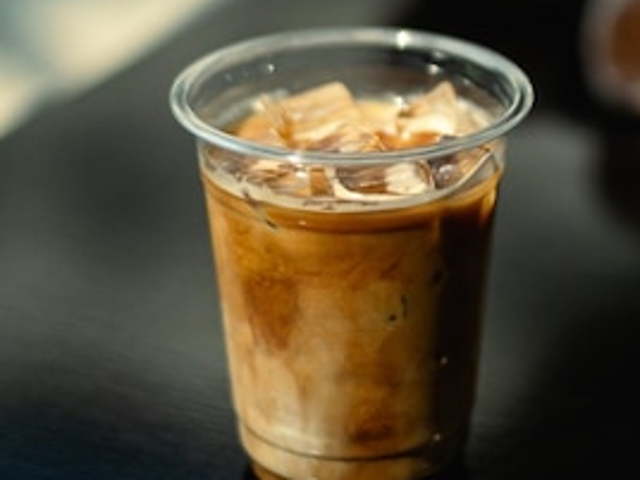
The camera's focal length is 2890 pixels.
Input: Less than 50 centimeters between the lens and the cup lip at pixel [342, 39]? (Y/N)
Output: N.
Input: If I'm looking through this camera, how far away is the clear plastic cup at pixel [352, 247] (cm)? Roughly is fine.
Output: Roughly 71 centimeters from the viewpoint.
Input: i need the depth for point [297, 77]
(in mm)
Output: About 812 millimeters from the camera.
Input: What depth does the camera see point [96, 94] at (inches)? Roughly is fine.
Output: It's roughly 41 inches from the lens.
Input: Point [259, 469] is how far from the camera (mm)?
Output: Its depth is about 743 millimeters.
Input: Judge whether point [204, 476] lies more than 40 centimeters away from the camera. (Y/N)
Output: Y.
